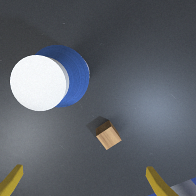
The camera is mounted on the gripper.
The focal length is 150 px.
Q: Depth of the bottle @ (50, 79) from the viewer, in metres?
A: 0.077m
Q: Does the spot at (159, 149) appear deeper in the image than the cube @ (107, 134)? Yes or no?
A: Yes
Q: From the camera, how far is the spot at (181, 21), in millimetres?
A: 237mm
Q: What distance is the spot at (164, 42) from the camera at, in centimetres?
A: 24.2cm
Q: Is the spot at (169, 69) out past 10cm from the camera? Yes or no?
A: Yes
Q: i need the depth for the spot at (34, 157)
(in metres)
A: 0.271m
